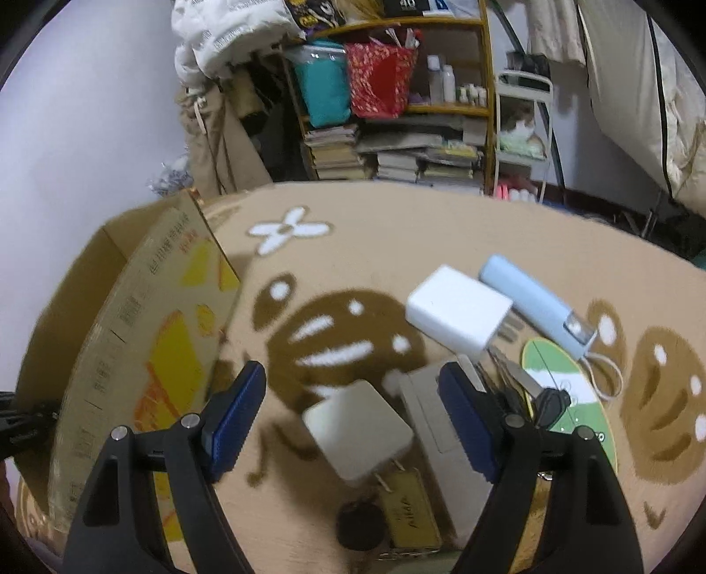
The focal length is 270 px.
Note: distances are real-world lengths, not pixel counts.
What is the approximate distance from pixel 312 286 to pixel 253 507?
183 mm

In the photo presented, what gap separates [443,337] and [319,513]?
13.9 cm

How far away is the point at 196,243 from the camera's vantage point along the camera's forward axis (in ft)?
0.60

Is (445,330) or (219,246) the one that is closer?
(445,330)

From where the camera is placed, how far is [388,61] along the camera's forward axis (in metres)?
0.56

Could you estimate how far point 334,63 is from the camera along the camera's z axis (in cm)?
61.8

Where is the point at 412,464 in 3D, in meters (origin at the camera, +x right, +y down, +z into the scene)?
(0.036, 0.100, 0.134)

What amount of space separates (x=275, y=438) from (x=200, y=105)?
1047 millimetres

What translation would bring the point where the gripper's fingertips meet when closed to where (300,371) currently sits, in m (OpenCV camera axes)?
(-0.037, 0.019, 0.057)

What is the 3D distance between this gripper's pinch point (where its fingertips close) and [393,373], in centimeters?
5.6

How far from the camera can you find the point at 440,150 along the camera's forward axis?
82.2cm

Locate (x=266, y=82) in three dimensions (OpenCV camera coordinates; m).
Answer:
(-0.341, -0.851, 0.813)

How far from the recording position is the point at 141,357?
0.404ft

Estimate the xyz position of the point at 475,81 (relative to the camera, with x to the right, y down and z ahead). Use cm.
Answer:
(46.7, -79.4, 71.0)

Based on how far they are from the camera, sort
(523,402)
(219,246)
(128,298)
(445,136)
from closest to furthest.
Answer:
(128,298)
(523,402)
(219,246)
(445,136)

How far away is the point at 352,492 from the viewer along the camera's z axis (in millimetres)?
128

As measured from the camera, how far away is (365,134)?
0.89 meters

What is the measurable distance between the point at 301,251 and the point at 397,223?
0.349 ft

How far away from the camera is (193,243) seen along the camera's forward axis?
7.09 inches

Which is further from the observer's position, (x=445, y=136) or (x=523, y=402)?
(x=445, y=136)

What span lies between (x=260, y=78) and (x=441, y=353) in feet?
3.79

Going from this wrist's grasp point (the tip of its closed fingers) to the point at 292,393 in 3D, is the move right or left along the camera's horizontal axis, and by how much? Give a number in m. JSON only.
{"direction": "left", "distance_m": 0.042}

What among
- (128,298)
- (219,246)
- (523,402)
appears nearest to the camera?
(128,298)

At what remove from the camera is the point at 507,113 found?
2.294 ft

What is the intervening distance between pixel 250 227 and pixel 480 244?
275 mm

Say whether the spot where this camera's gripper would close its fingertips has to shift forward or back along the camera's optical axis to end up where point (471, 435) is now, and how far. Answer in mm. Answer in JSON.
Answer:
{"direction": "back", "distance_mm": 57}
